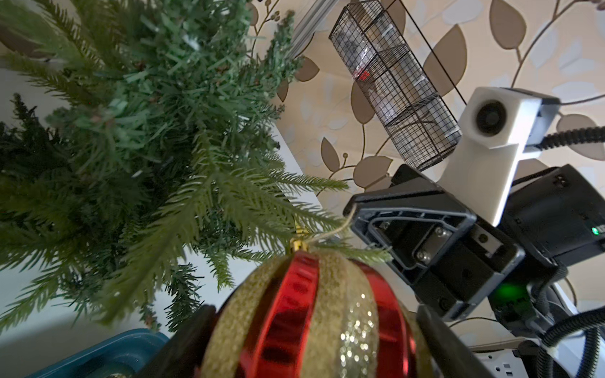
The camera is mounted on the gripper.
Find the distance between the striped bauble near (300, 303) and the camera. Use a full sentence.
The range from the camera to the striped bauble near (300, 303) is 7.0 cm.

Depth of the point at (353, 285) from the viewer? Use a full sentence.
Looking through the camera, the point at (353, 285) is about 7.5 cm away.

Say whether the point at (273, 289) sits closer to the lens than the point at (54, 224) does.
yep

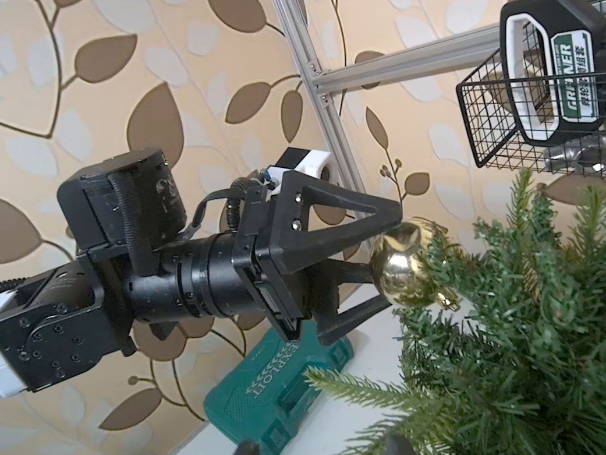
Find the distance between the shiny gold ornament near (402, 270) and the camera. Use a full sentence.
The range from the camera to the shiny gold ornament near (402, 270) is 23.5 cm.

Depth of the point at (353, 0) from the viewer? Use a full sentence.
Looking through the camera, the point at (353, 0) is about 65.8 cm away.

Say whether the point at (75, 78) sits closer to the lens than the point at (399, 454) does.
nope

